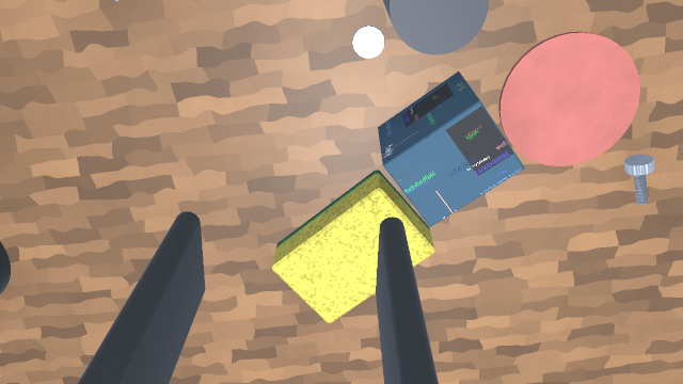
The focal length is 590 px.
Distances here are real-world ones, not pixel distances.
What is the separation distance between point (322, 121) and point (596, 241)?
234 millimetres

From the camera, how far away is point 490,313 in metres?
0.49

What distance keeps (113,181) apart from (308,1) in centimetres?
19.9

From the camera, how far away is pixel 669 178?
436mm

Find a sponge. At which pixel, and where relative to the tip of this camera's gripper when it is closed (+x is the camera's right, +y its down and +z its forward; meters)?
(347, 246), offset (0.016, 0.025, 0.284)

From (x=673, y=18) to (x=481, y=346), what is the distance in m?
0.29

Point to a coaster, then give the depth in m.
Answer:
(569, 98), 0.408 m

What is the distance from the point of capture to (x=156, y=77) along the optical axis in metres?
0.41

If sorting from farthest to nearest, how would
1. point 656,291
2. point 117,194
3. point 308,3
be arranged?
point 656,291
point 117,194
point 308,3

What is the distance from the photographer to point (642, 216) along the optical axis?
44.9 centimetres

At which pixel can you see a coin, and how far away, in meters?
[368, 42], 0.395 meters

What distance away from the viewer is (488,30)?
0.39 meters

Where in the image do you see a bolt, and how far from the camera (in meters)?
(638, 171), 0.414 meters

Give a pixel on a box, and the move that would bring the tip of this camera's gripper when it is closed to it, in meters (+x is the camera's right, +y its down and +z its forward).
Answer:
(446, 150), offset (0.075, -0.040, 0.211)

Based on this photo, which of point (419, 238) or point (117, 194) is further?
point (117, 194)

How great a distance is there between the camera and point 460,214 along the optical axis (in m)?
0.45

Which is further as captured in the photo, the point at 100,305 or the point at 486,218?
the point at 100,305

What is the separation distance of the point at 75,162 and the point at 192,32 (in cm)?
13.6

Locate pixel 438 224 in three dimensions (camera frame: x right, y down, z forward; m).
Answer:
(0.075, 0.025, 0.455)

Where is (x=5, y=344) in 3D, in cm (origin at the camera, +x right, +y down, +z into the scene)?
(-29.1, 13.2, 50.9)

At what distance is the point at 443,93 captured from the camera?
388 mm

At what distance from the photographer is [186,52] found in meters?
0.40
